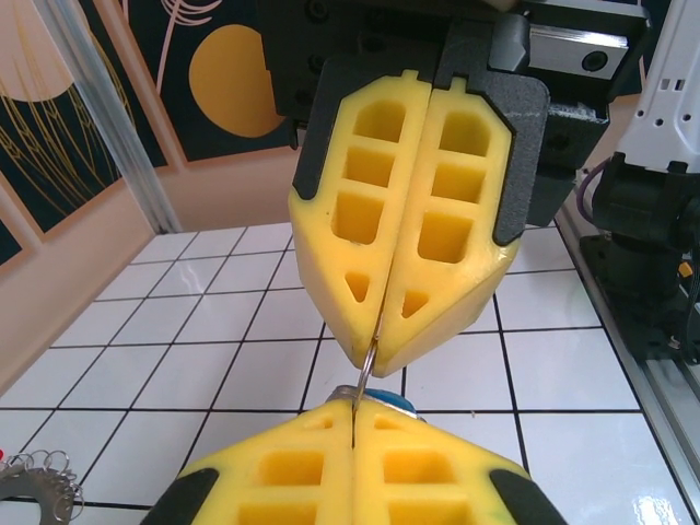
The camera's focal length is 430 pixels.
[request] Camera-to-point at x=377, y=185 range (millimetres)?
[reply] 102 mm
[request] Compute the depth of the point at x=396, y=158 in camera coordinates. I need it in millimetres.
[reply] 94 mm
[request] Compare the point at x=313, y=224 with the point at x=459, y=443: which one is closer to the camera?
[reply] The point at x=459, y=443
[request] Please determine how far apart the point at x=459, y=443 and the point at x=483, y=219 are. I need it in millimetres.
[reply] 45 mm
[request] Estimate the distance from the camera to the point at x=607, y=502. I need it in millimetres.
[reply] 304 mm
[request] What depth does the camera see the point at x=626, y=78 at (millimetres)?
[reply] 116 mm
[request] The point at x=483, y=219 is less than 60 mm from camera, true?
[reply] No
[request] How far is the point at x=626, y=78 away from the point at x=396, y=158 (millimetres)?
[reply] 74 mm
